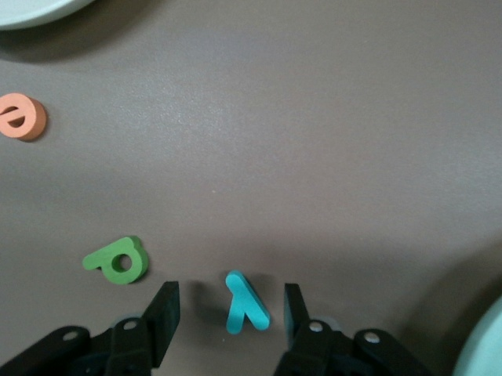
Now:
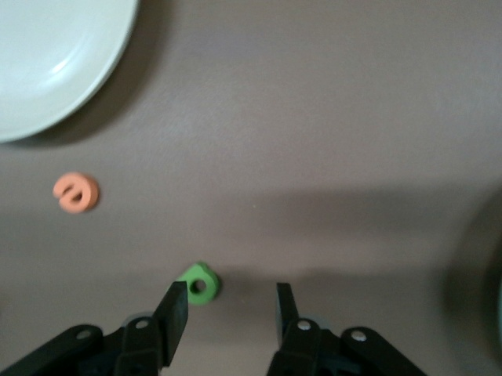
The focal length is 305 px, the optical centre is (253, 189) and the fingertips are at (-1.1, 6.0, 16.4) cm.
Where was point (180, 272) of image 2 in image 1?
[108, 242]
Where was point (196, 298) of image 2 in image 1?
[116, 276]
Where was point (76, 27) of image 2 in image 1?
out of view
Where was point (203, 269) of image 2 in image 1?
[134, 246]
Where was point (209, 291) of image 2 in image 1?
[133, 271]
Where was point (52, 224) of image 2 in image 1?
out of view
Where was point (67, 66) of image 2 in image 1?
out of view
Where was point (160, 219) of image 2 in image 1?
[105, 176]
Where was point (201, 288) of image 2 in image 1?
[126, 266]
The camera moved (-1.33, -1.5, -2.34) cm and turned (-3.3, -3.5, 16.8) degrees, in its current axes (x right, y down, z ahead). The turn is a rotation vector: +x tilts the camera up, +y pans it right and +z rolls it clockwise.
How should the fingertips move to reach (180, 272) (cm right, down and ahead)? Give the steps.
Same point in image 1: (108, 242)
Lens distortion: small
Corrected for the turn = (108, 242) rotated by (3.3, 3.5, -16.8) degrees = (150, 259)
Parallax in x = 150 − 180 = -30 px
Pixels from centre = 150 − 253 = -103 px
Depth = (focal length × move right − pixels from centre × move ahead) ÷ parallax = (305 × (-1.33) − (-103) × (-2.34)) ÷ (-30) = (-405.65 − 241.02) ÷ (-30) = -646.67 ÷ (-30) = 21.6 cm
Right of the camera = (x − centre x) × depth ÷ focal length = (180 − 253) × 21.6 ÷ 305 = -5.2 cm
Down from the camera = (y − centre y) × depth ÷ focal length = (272 − 189) × 21.6 ÷ 305 = 5.9 cm
Offset = (right, down, depth) − fingertips = (-5.2, 5.9, 21.6) − (-1.1, 6.0, 16.4) = (-4.1, -0.1, 5.2) cm
Between the fingers? no
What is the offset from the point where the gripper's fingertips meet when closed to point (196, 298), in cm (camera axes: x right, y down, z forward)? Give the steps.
Same point in image 1: (116, 276)
Lens distortion: small
Corrected for the turn = (116, 276) rotated by (3.3, 3.5, -16.8) degrees = (167, 287)
Parallax in x = 167 − 196 = -29 px
Pixels from centre = 167 − 253 = -86 px
Depth = (focal length × move right − pixels from centre × move ahead) ÷ parallax = (305 × (-1.33) − (-86) × (-2.34)) ÷ (-29) = (-405.65 − 201.24) ÷ (-29) = -606.89 ÷ (-29) = 20.9 cm
Right of the camera = (x − centre x) × depth ÷ focal length = (196 − 253) × 20.9 ÷ 305 = -3.9 cm
Down from the camera = (y − centre y) × depth ÷ focal length = (298 − 189) × 20.9 ÷ 305 = 7.5 cm
Offset = (right, down, depth) − fingertips = (-3.9, 7.5, 20.9) − (-1.1, 6.0, 16.4) = (-2.8, 1.5, 4.5) cm
Between the fingers? no
